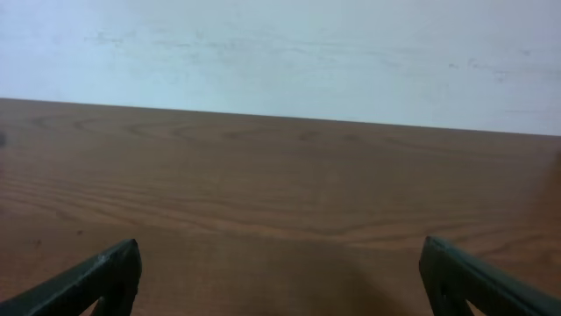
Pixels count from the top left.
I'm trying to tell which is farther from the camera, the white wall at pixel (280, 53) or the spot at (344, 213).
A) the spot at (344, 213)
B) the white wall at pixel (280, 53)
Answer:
B
